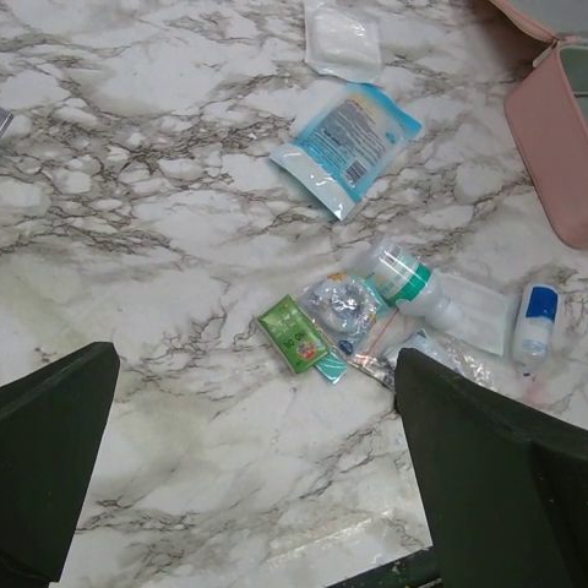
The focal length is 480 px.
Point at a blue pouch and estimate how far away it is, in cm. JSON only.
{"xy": [347, 148], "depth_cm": 48.2}
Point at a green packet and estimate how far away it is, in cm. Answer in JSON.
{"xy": [297, 333], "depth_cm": 39.6}
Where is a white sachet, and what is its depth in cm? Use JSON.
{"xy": [342, 37], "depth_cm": 52.9}
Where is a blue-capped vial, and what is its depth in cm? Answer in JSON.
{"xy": [538, 321], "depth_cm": 46.6}
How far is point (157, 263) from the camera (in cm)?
40.4
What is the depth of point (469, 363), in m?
0.459
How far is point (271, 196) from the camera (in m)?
0.457
